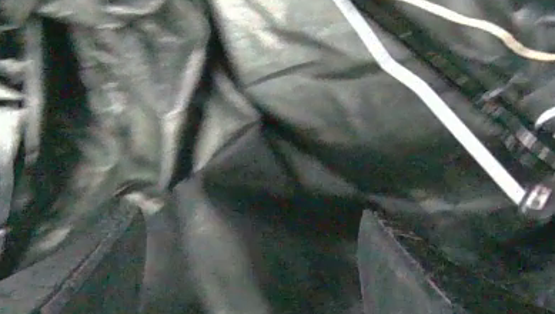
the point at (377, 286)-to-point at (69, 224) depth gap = 0.07m
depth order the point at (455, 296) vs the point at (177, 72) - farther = the point at (177, 72)
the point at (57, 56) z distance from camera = 0.19m
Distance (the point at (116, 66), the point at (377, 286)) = 0.11m
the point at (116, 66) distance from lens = 0.19m
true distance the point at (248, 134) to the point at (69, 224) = 0.06m
